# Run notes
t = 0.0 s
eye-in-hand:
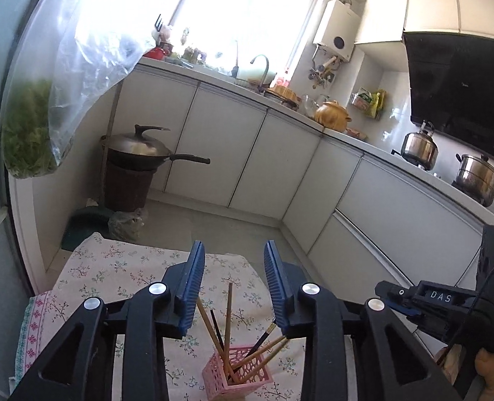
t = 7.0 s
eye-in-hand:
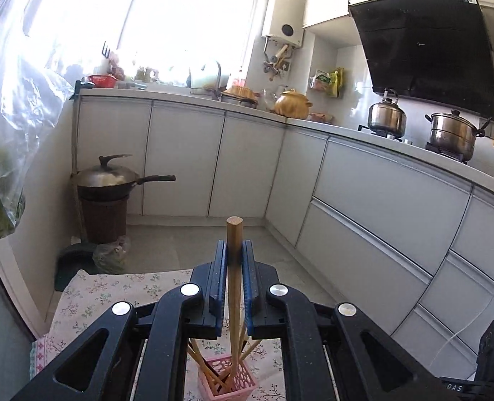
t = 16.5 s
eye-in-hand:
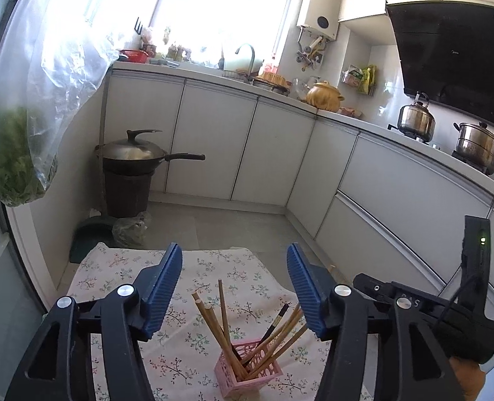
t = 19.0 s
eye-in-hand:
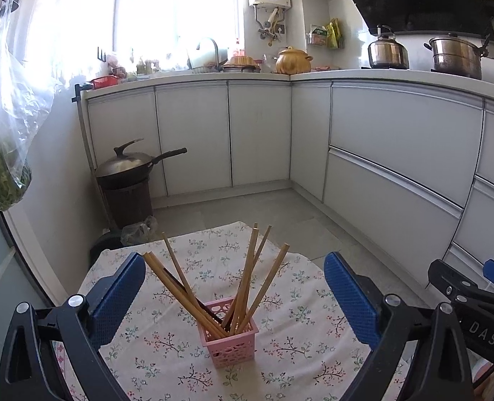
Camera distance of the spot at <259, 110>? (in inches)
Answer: 48.7
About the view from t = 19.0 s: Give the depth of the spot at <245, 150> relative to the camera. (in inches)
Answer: 52.1
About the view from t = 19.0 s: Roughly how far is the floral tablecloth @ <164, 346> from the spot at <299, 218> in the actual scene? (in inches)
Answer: 40.3
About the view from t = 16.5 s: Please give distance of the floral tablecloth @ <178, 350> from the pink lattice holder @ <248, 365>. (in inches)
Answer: 5.5
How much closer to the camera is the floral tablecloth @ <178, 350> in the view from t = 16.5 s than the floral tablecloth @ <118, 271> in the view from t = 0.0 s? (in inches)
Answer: 3.3
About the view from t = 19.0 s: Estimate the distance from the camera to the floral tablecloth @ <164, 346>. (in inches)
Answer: 12.5
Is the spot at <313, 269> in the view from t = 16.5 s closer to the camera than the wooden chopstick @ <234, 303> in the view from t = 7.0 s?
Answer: Yes
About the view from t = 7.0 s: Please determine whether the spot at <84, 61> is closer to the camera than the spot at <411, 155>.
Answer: No
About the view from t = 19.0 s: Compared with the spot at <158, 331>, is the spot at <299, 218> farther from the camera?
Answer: Yes
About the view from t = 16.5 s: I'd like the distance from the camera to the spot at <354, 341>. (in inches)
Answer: 2.1
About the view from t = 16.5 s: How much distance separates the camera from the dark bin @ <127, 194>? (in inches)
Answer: 34.8
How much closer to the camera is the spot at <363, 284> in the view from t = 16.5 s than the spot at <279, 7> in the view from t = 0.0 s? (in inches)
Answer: 46.9
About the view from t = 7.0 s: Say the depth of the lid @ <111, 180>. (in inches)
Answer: 31.1
